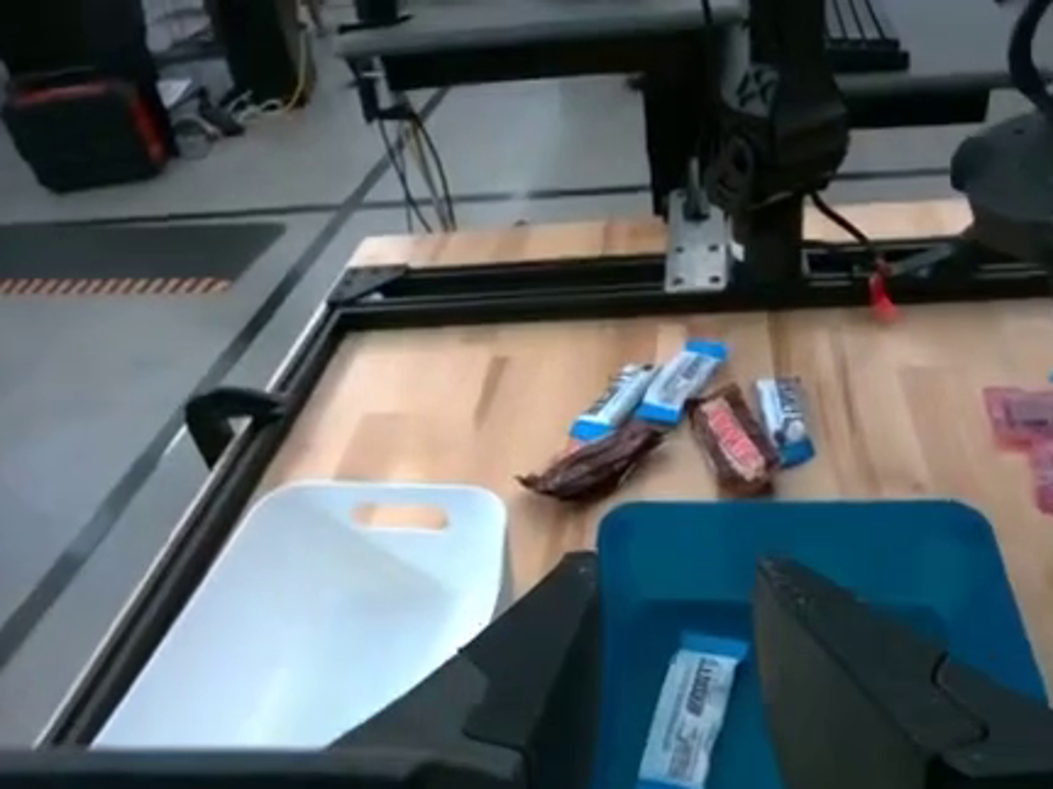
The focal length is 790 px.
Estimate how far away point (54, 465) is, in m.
2.06
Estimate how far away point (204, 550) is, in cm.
48.9
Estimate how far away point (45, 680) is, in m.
1.54
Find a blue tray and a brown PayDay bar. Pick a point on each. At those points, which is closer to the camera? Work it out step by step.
Blue tray: at (910, 550), depth ~ 39.5 cm
Brown PayDay bar: at (726, 428), depth ~ 51.2 cm
Compare the depths: 39.5 < 51.2
Closer: blue tray
